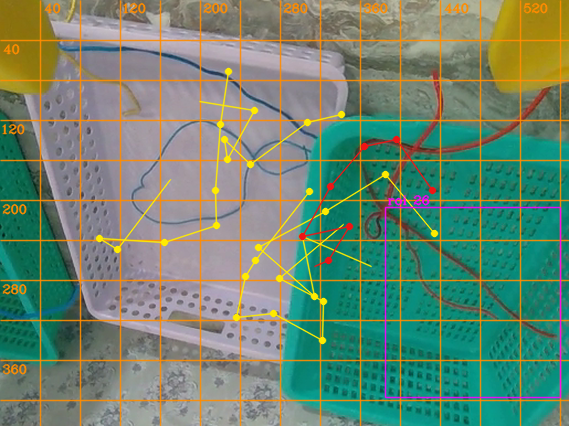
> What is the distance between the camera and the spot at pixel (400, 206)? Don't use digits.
forty-three centimetres
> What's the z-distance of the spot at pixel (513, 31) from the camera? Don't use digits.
nine centimetres
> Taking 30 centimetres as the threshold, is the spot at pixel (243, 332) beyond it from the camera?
yep
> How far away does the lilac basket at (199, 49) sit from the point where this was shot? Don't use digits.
thirty centimetres
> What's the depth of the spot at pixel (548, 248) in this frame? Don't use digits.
forty-one centimetres
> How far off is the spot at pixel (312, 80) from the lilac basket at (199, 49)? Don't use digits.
eleven centimetres
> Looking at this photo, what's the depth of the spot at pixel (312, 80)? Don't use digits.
thirty-eight centimetres
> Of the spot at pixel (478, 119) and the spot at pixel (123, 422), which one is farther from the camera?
the spot at pixel (123, 422)
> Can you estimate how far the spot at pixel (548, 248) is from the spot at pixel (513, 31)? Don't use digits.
thirty-nine centimetres
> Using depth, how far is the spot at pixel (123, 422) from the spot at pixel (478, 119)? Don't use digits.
fifty-one centimetres
